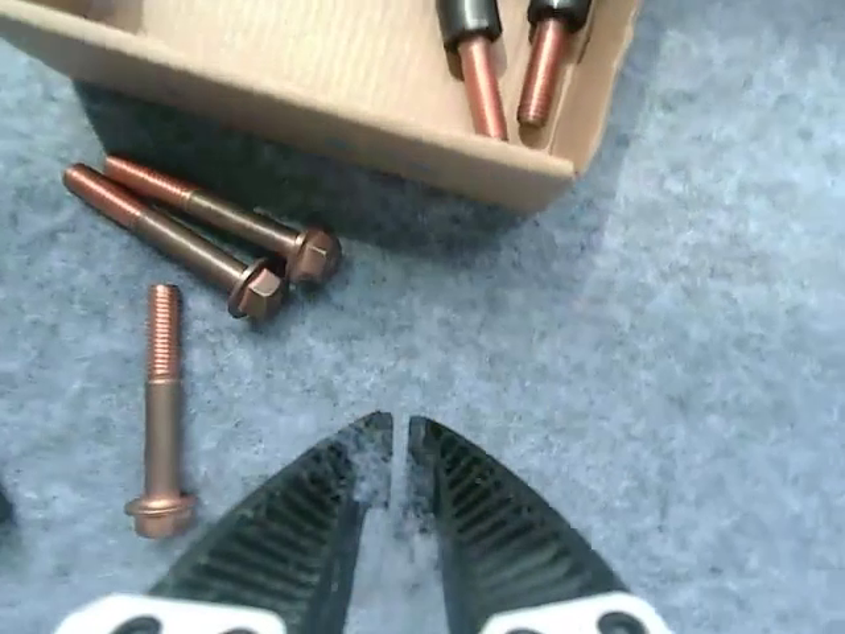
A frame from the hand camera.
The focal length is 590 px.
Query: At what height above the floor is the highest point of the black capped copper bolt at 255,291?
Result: 0.017 m.
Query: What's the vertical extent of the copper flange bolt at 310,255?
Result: 0.016 m.
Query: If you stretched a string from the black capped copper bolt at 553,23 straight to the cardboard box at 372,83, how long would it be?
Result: 0.056 m.
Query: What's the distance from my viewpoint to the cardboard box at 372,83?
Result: 0.184 m.
